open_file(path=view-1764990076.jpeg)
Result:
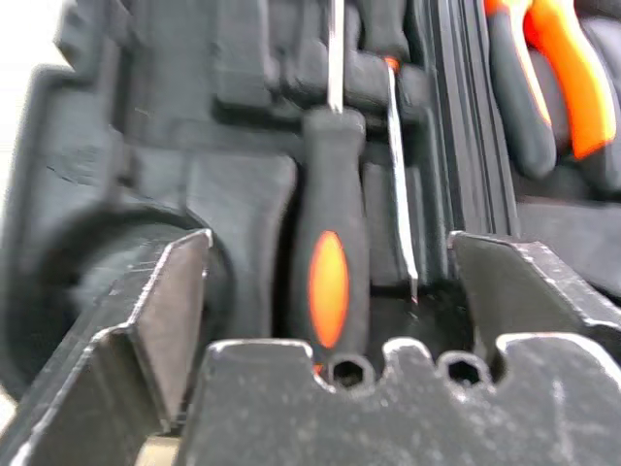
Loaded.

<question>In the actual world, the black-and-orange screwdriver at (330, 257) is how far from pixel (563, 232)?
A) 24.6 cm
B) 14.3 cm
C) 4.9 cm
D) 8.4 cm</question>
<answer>D) 8.4 cm</answer>
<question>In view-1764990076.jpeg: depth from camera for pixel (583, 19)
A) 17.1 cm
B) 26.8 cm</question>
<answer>A) 17.1 cm</answer>
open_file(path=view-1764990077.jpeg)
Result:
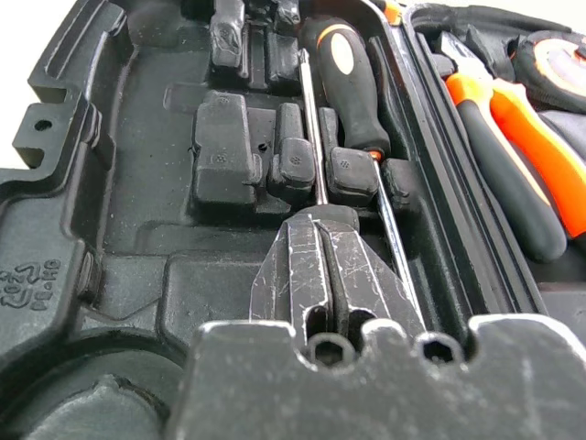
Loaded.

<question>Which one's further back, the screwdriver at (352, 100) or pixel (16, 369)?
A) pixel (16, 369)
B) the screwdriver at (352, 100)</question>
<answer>B) the screwdriver at (352, 100)</answer>
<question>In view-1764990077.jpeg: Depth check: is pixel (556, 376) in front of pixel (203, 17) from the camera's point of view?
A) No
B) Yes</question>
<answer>B) Yes</answer>
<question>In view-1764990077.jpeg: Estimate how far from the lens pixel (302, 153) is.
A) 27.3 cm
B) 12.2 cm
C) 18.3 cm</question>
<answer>B) 12.2 cm</answer>
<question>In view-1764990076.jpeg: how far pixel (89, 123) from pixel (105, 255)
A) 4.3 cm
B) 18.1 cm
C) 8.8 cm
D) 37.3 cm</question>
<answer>A) 4.3 cm</answer>
